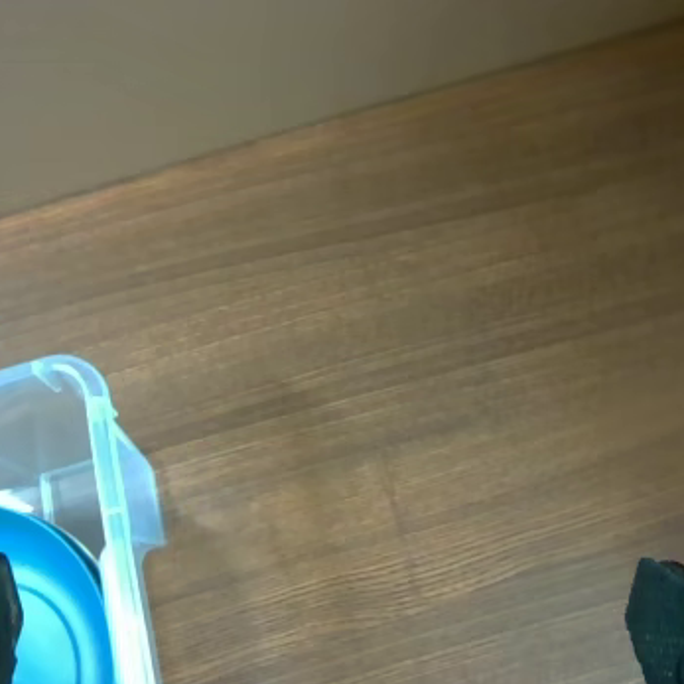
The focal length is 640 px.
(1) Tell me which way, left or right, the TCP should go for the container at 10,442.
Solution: left
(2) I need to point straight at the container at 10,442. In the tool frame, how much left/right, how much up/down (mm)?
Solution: left: 194 millimeters; down: 132 millimeters
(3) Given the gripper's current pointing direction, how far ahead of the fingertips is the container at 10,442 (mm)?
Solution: approximately 244 millimeters
